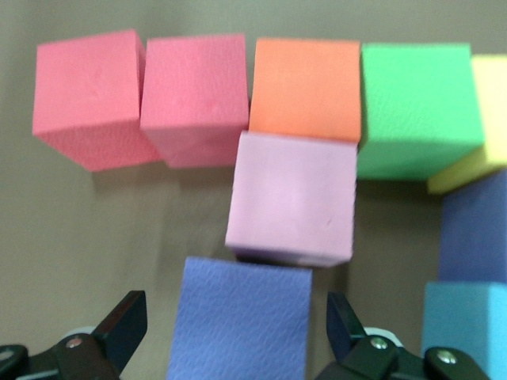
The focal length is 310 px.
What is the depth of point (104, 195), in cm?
21.9
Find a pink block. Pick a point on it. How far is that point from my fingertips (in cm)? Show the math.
Where the fingertips would meet: pixel (236, 309), depth ~ 16.4 cm
Pink block: pixel (89, 78), depth ~ 17.6 cm
Ahead = object depth - fingertip depth = 17.6 - 16.4 = 1.2 cm
Right of the fingertips ~ -8.6 cm
Down from the fingertips ~ -12.8 cm
Distance = sqrt(ahead**2 + right**2 + down**2) = sqrt(1.2**2 + (-8.6)**2 + (-12.8)**2) = 15.5 cm
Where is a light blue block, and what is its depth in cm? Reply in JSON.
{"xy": [465, 313], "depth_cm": 15.3}
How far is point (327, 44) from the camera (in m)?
0.177
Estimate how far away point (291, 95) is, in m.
0.169
